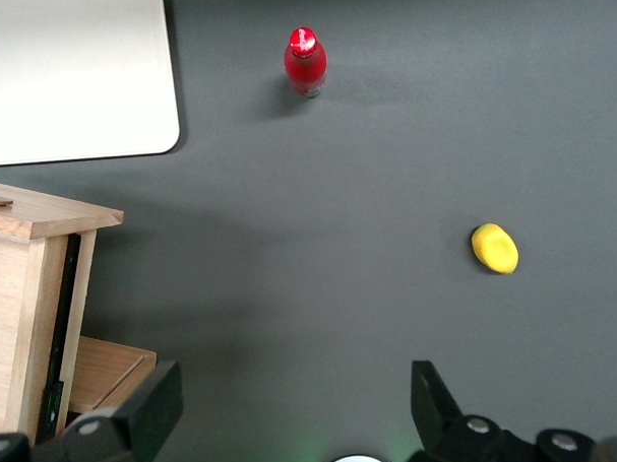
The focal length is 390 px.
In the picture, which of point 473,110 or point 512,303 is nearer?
point 473,110

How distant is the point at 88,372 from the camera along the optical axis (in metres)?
0.56

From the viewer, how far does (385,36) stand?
0.57 metres

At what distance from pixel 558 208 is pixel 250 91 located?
51.3 cm

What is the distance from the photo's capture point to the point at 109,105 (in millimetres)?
587

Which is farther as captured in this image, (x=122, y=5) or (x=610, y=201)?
(x=610, y=201)

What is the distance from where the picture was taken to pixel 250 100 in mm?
587

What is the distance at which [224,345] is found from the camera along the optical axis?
64.8cm

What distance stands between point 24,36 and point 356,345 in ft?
2.25

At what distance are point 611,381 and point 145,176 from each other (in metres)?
0.85

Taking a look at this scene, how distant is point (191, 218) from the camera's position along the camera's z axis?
0.61 m

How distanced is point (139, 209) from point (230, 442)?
42.4 centimetres

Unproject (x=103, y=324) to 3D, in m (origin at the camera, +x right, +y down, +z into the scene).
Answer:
(-0.336, 0.153, 0.643)

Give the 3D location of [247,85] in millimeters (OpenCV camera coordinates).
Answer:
(-90, -216, 584)

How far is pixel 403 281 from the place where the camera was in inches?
24.74

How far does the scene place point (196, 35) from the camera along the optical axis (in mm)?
573

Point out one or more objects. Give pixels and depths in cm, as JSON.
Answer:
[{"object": "tray", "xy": [73, 72], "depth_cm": 58.1}]

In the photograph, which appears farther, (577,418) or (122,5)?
(577,418)
